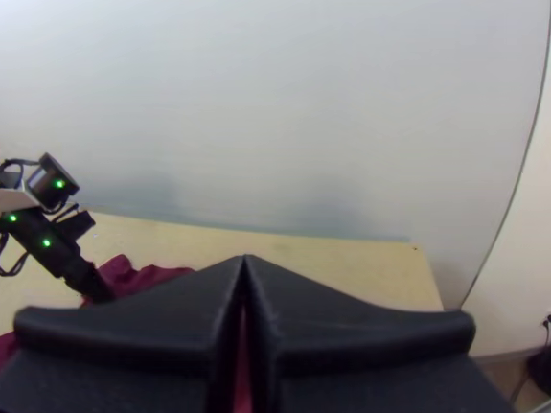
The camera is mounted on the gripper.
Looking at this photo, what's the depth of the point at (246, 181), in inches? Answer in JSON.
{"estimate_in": 31.0}
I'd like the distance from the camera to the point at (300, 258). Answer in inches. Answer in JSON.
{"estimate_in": 25.4}
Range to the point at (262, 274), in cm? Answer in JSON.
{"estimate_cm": 7.8}
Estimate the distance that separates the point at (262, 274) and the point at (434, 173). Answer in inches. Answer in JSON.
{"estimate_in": 29.6}
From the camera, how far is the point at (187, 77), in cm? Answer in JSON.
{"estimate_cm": 66.1}
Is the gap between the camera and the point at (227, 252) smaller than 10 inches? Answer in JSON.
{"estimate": false}
